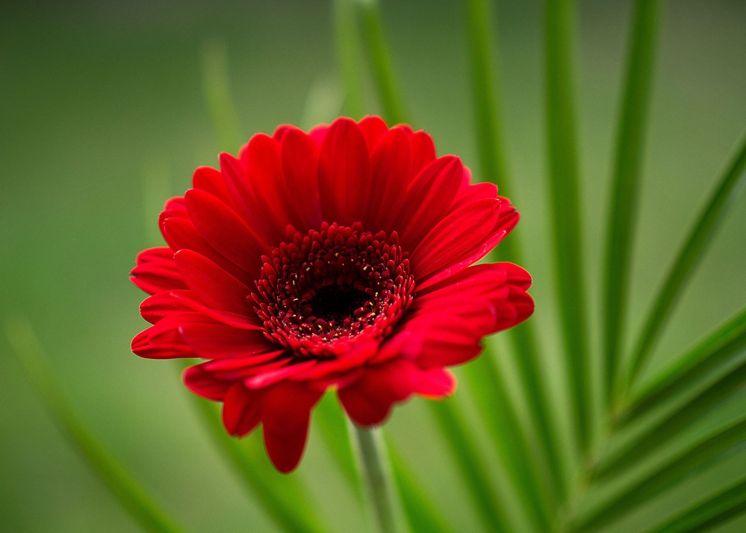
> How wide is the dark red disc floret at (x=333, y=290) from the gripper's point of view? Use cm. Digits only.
3.8
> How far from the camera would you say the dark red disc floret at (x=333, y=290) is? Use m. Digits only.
0.197
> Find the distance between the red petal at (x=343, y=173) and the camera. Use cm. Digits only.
17.8
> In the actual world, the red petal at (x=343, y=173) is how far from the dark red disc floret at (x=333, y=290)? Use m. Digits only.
0.033
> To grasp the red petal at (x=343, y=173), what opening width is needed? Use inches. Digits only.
0.5
